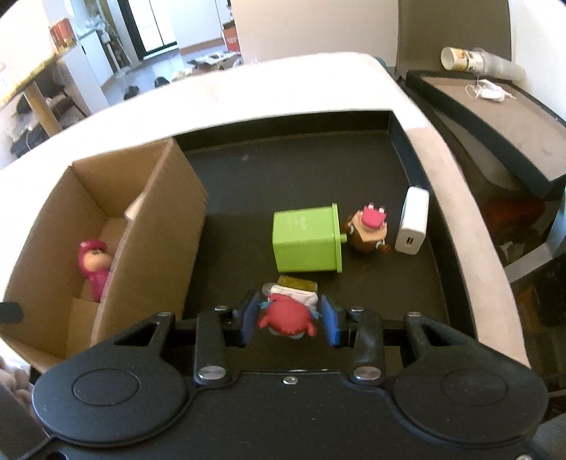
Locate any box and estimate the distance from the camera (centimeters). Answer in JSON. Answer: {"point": [106, 226], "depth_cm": 25.4}
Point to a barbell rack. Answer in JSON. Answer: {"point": null}
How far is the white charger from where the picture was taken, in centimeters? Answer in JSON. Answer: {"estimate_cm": 18.9}
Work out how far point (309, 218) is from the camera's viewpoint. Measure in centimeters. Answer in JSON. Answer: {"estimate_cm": 18.7}
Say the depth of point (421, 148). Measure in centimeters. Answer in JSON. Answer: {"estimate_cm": 26.6}
